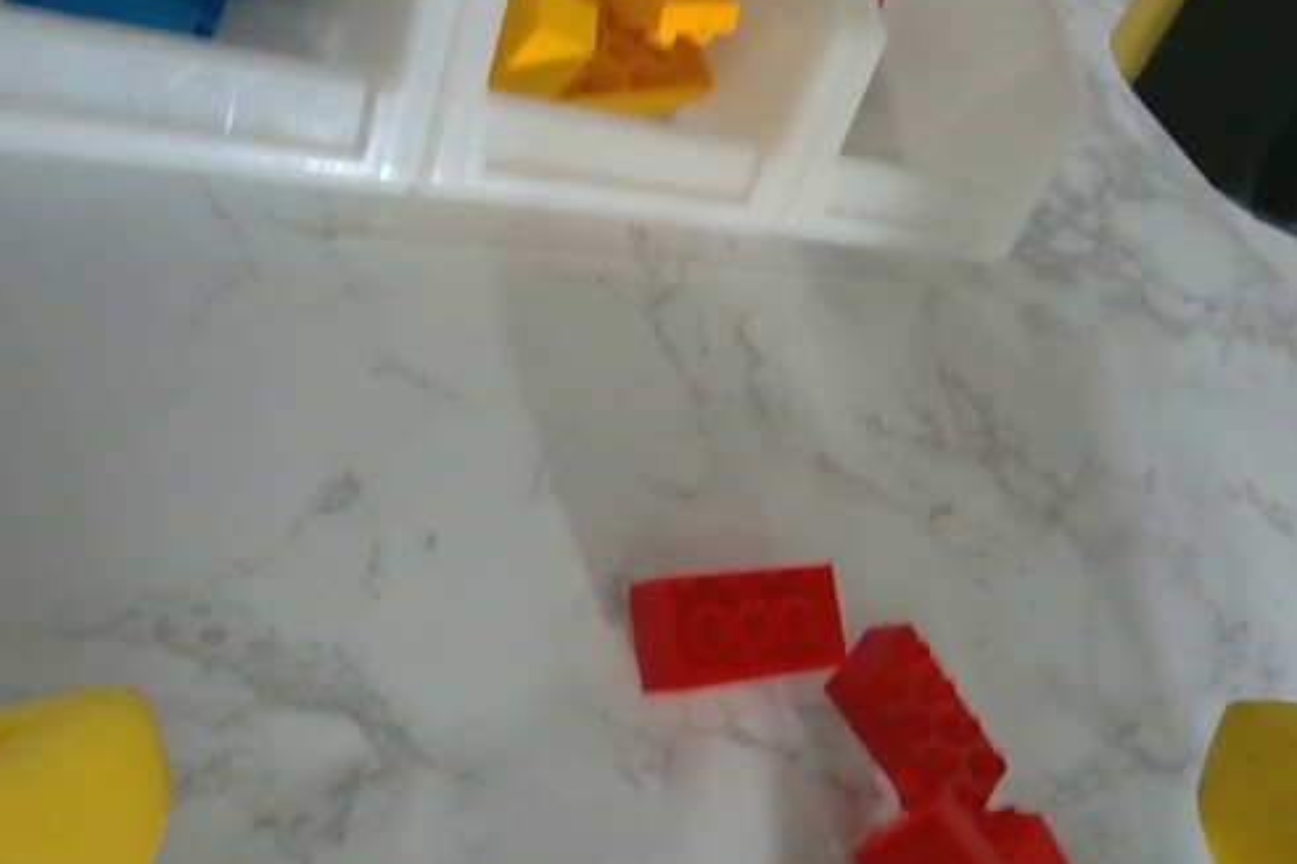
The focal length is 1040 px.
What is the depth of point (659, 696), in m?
0.300
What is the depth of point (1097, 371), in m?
0.477
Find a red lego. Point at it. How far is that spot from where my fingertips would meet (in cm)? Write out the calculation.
Where the fingertips would meet: pixel (683, 748), depth ≈ 9.5 cm
Red lego: pixel (733, 627), depth ≈ 29.6 cm
Forward = object depth - fingertip depth = 29.6 - 9.5 = 20.1 cm
Right of the fingertips ≈ 1.6 cm
Down from the fingertips ≈ 2.8 cm
Distance = √(forward² + right² + down²) = √(20.1² + 1.6² + 2.8²) = 20.4 cm
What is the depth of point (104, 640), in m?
0.224
